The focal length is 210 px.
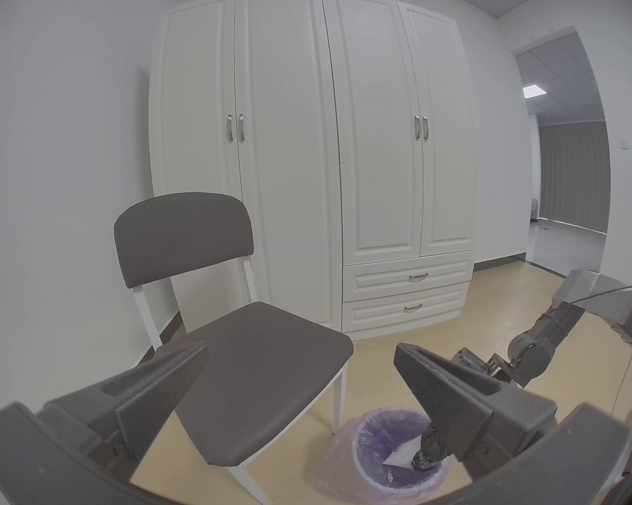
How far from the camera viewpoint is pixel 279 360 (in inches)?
16.15

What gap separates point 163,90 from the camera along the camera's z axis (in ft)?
1.89

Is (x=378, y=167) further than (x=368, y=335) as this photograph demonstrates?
No

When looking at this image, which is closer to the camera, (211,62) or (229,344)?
(229,344)

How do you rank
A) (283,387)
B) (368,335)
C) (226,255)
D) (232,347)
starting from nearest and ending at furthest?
(283,387) → (232,347) → (226,255) → (368,335)

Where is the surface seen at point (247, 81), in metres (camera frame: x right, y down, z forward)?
(-0.258, -0.679, 0.637)

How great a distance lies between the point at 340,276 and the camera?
935 mm

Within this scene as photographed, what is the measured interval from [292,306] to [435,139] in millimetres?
1031

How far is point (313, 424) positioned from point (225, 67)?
1.42 m

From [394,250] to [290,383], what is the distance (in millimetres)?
759

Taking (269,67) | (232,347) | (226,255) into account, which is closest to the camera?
(232,347)

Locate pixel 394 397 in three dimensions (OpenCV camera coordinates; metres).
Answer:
(0.323, 0.581, 0.714)

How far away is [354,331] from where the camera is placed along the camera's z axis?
1.06m

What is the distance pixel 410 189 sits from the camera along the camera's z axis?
870 millimetres

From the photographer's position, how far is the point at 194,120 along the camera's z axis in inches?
25.49

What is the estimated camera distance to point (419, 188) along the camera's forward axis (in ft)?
2.87

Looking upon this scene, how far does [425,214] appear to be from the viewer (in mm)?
914

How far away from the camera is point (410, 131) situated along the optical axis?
2.600 ft

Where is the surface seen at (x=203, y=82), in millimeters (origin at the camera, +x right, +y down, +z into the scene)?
(-441, -687, 605)

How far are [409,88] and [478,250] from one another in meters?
1.63

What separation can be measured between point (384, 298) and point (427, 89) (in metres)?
1.04

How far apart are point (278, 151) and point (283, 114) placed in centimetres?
15.3

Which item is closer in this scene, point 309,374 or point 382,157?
point 309,374
